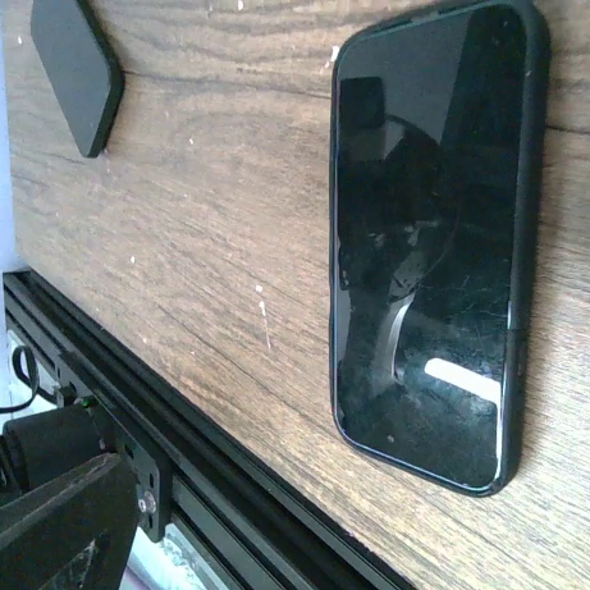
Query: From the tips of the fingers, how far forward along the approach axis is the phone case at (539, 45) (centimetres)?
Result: 7.7
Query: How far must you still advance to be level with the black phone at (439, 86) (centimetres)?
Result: 9.2
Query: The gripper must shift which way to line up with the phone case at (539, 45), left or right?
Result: right
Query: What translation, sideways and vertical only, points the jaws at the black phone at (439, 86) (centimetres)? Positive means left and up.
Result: -2.2, 6.8
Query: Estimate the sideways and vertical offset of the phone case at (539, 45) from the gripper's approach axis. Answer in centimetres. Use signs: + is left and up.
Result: -4.6, 7.9
